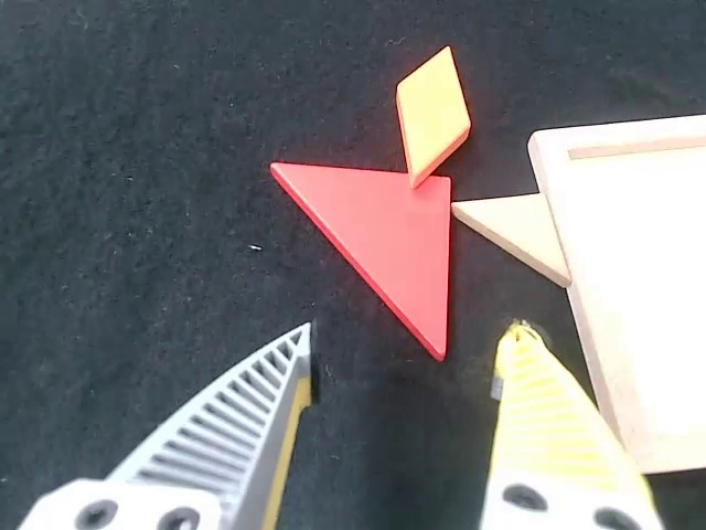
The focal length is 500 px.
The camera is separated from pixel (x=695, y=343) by 16.4 cm.
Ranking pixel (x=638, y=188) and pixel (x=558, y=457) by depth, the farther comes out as pixel (x=638, y=188).
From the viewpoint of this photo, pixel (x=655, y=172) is 18.8 cm away.
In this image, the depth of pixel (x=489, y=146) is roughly 19.7 cm.
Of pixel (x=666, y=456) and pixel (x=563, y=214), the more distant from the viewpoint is pixel (x=563, y=214).
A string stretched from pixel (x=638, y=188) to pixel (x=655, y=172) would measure 1.0 cm.
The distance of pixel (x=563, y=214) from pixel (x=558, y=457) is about 11.6 cm.
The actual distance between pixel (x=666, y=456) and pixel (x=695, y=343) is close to 3.8 cm.
